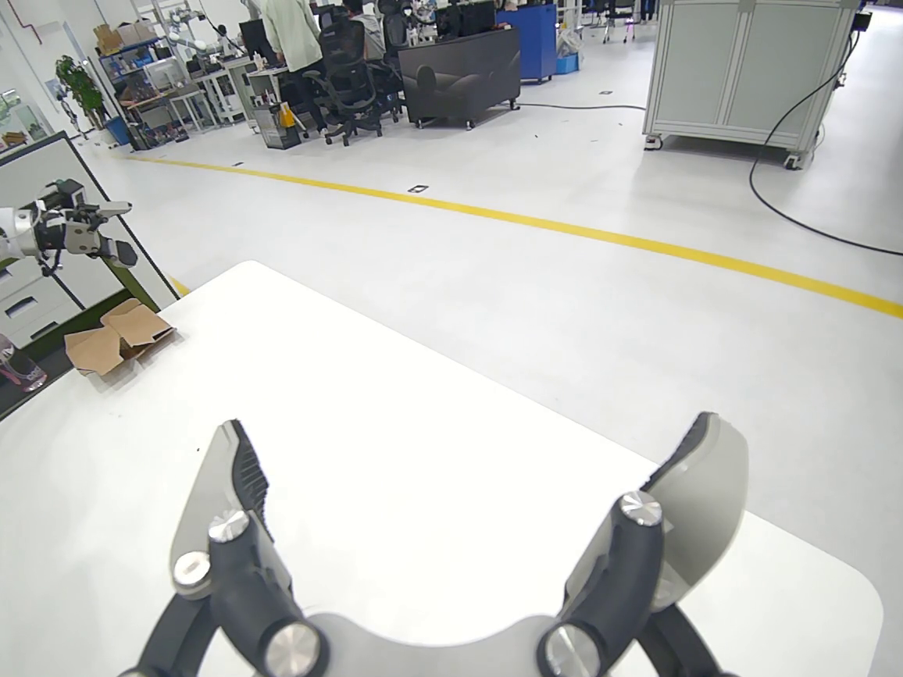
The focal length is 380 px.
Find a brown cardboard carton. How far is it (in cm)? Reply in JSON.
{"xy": [130, 327], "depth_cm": 57.8}
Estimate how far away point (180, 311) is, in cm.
65.2
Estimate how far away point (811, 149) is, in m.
2.033
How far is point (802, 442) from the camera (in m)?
0.960
